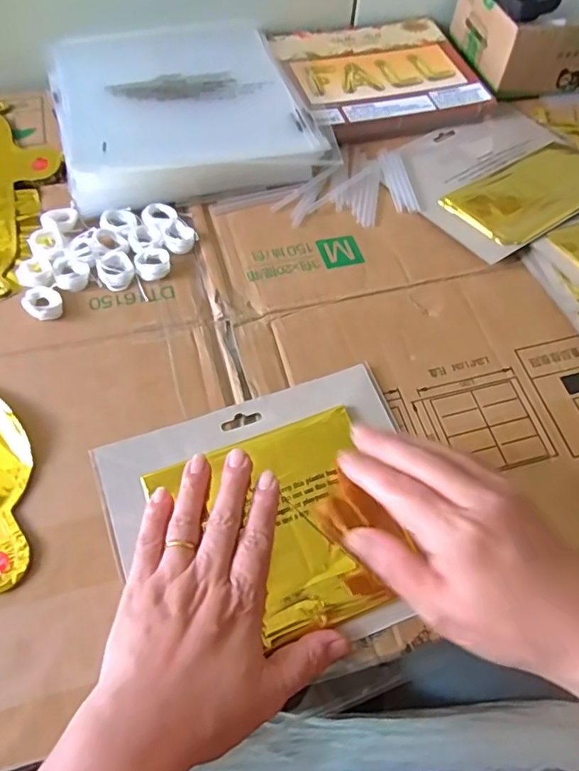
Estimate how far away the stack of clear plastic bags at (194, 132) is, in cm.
52.8
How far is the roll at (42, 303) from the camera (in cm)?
41.2
